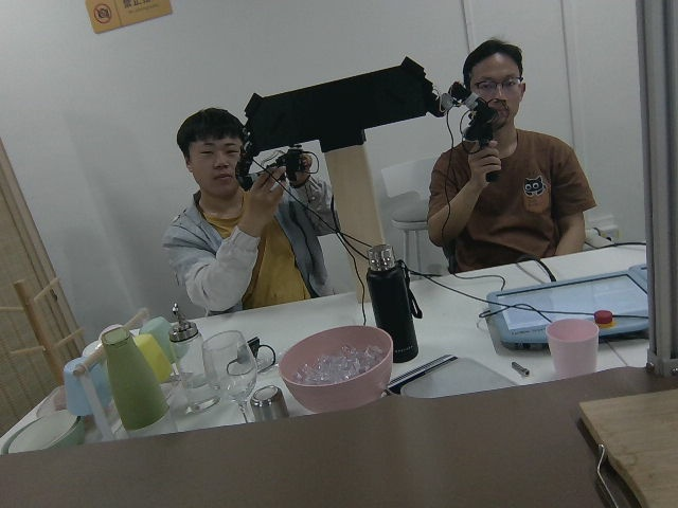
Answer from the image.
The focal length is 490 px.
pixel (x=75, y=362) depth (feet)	3.0
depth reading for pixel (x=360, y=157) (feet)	3.8
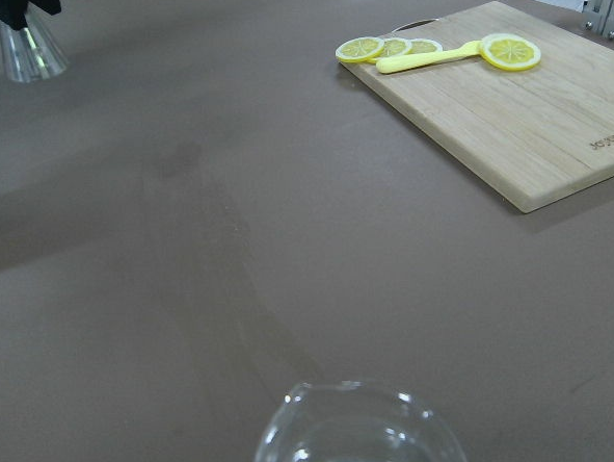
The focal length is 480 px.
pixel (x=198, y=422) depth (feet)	0.9
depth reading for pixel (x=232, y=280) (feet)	1.2
